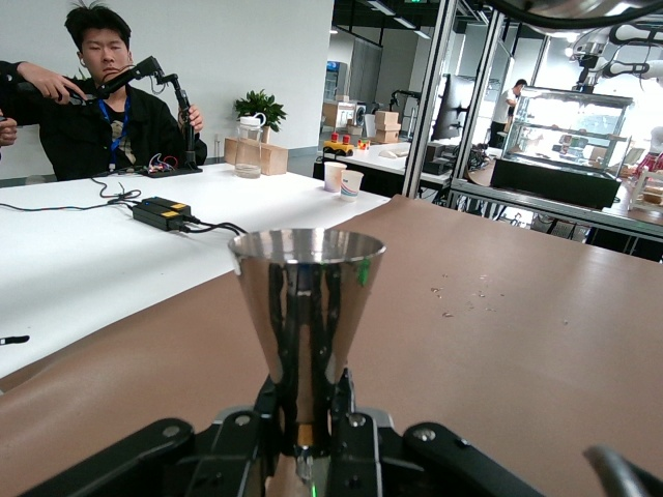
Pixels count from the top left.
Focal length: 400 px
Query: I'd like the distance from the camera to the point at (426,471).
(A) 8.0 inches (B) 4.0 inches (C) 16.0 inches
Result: (B) 4.0 inches
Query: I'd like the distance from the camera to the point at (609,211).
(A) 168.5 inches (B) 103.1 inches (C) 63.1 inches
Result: (C) 63.1 inches
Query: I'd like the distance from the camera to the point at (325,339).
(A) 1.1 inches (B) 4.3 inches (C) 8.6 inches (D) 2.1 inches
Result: (B) 4.3 inches
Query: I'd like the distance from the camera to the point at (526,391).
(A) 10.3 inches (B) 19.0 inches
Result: (B) 19.0 inches
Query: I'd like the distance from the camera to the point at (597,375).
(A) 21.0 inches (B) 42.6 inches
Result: (A) 21.0 inches
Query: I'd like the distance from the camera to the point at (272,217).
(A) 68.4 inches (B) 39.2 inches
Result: (B) 39.2 inches
